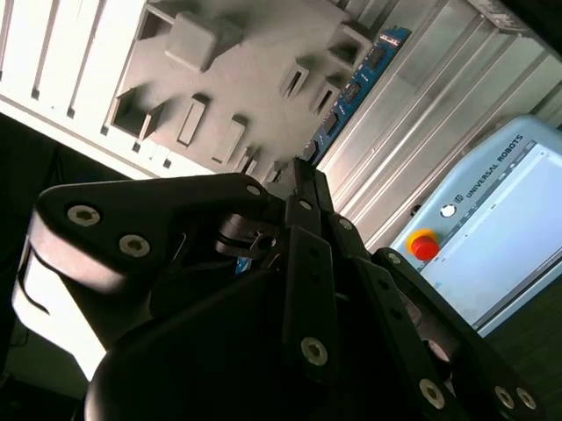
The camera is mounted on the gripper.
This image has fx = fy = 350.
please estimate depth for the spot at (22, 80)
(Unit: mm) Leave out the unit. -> 377
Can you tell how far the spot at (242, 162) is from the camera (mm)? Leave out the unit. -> 385
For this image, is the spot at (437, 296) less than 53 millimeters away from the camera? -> no
